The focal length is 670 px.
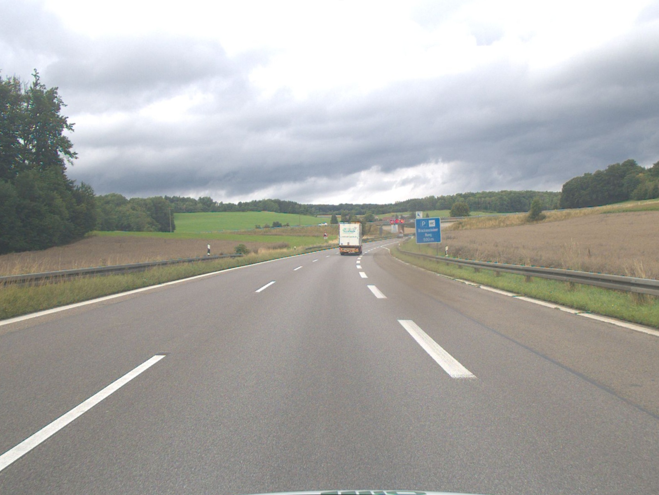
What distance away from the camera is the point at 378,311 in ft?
50.6

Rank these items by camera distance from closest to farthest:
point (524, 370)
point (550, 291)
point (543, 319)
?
point (524, 370) → point (543, 319) → point (550, 291)

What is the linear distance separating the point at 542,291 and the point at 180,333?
37.4 feet

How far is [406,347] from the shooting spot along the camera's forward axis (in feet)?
32.9

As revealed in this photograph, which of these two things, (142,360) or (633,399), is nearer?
(633,399)

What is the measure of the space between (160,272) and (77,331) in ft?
47.6

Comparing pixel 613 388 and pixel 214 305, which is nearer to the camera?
pixel 613 388

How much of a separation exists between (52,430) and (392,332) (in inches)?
285

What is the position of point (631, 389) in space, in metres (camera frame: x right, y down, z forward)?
(3.29, 1.47, 7.21)

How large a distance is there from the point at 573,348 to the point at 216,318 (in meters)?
7.12

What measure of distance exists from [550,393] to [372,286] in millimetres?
17206

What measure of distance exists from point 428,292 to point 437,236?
148 ft

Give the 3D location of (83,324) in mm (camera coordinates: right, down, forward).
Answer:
(-4583, 1374, 12473)

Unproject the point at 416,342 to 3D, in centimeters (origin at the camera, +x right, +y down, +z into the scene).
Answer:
(138, 144, 1061)

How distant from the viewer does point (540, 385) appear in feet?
24.4

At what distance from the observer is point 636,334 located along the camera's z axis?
37.5ft

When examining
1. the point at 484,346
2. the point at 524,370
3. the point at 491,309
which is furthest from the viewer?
the point at 491,309

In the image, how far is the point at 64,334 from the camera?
11.2m

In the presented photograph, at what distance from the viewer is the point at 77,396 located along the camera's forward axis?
21.8 feet

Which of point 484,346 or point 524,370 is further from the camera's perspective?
point 484,346

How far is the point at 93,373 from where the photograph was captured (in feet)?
26.0

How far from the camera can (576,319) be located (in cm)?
1371

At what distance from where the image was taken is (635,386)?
7.32 meters
